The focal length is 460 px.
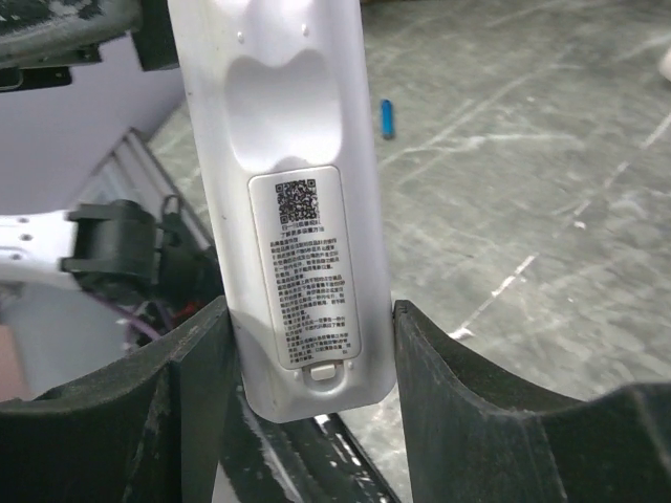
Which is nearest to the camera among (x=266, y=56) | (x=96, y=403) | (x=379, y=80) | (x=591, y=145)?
(x=96, y=403)

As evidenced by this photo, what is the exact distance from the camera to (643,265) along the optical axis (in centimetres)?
33.1

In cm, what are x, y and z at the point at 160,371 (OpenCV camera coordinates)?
(-3.3, 2.2, 8.5)

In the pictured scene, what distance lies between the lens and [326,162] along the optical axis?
0.121m

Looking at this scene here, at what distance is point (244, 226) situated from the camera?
0.122 metres

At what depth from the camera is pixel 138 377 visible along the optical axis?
81 mm

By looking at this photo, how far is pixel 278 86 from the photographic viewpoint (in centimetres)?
11.5

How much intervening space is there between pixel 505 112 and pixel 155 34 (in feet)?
1.080

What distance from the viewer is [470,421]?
0.064m

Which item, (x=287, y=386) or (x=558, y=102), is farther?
(x=558, y=102)

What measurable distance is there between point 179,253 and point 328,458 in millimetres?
261

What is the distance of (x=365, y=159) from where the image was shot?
12.5cm

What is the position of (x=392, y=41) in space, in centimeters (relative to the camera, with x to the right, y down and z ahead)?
(6.3, -23.3, 50.2)

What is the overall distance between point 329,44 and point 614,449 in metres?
0.106

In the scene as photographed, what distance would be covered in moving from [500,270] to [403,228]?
0.319 feet

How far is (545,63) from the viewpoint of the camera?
0.412 meters

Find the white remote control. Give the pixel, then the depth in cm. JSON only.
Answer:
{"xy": [299, 210], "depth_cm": 12.2}

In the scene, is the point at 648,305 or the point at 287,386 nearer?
the point at 287,386
